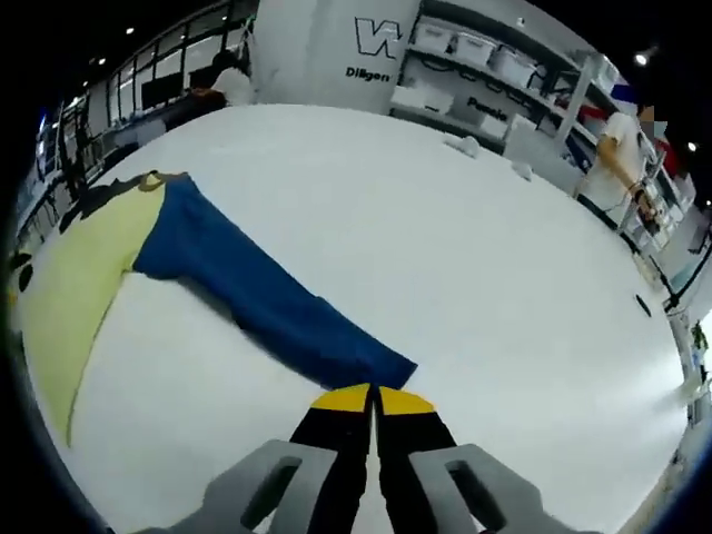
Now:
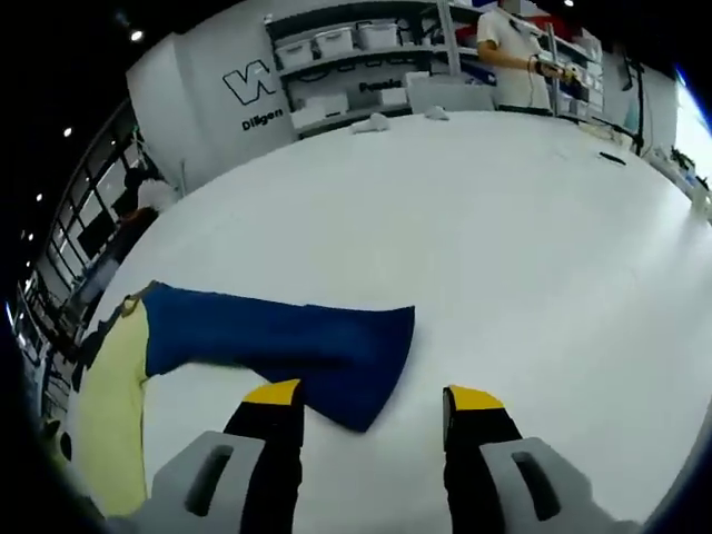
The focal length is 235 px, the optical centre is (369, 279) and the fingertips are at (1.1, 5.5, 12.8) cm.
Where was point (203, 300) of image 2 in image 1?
[224, 230]
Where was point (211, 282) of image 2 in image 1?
[238, 211]
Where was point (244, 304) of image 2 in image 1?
[262, 260]
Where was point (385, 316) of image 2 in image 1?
[388, 354]
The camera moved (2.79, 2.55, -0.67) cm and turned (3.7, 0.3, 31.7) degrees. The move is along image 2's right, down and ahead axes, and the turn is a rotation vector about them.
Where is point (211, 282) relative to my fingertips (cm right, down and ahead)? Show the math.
Match in image 1: (238, 211)
Lens distortion: too large to triangulate
Depth by eye ≈ 25.8 cm
Right of the camera ≈ -20.5 cm
Down from the camera ≈ 0.3 cm
From the fingertips = (right, down, depth) - fingertips = (-20.5, 0.3, 25.8) - (1.1, 5.5, 12.8) = (-21.6, -5.2, 13.0) cm
Between the fingers? no
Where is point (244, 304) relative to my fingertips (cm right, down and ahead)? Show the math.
Match in image 1: (262, 260)
Lens distortion: small
Without the rotation = (262, 260) rotated by (-3.7, -0.3, -31.7) degrees = (270, 334)
Shift in y = 334 - 304 = 30 px
Pixels from centre = 334 - 279 = 55 px
Depth = (focal length × move down - pixels from centre × move ahead) / shift = (235 × 2.55 - 55 × (-0.67)) / 30 = (599.25 - (-36.85)) / 30 = 636.1 / 30 = 21.2 cm
Right of the camera ≈ -12.6 cm
Down from the camera ≈ 2.5 cm
From the fingertips = (right, down, depth) - fingertips = (-12.6, 2.5, 21.2) - (1.1, 5.5, 12.8) = (-13.7, -3.0, 8.4) cm
Between the fingers? no
